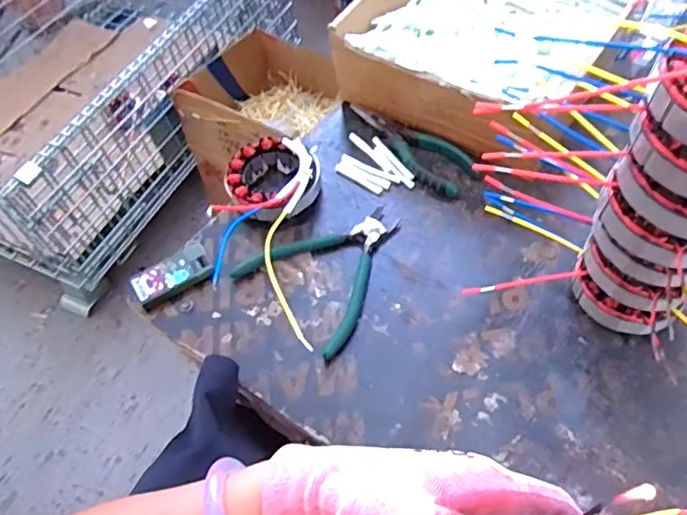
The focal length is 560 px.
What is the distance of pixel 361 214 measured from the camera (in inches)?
21.07

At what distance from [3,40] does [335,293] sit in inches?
56.02

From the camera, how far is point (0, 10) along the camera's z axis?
4.739 ft

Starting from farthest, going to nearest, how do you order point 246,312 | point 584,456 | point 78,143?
point 78,143 > point 246,312 > point 584,456

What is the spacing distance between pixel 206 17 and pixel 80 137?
14.09 inches

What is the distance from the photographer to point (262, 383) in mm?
450

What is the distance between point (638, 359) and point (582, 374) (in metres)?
0.047

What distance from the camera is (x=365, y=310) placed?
0.476m

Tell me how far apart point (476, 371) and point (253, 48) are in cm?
91.4

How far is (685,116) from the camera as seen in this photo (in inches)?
10.87

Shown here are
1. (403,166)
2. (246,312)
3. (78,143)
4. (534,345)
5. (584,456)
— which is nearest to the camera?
(584,456)

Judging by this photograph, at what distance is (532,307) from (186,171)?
90.9cm

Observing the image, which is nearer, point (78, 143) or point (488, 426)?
point (488, 426)

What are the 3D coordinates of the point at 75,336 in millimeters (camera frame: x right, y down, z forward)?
(-533, 159, 1173)

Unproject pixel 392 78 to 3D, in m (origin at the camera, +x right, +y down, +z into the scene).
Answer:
(0.047, -0.171, 0.536)

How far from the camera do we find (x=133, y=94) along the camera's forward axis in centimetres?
103.6

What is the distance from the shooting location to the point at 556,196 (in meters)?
0.530

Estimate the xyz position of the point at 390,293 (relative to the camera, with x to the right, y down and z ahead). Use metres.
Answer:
(0.041, 0.031, 0.483)

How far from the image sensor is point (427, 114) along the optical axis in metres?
0.542

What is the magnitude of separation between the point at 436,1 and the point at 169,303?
449mm

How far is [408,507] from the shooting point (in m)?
0.241

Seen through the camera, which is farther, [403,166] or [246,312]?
[403,166]

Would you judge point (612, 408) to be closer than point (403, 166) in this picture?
Yes
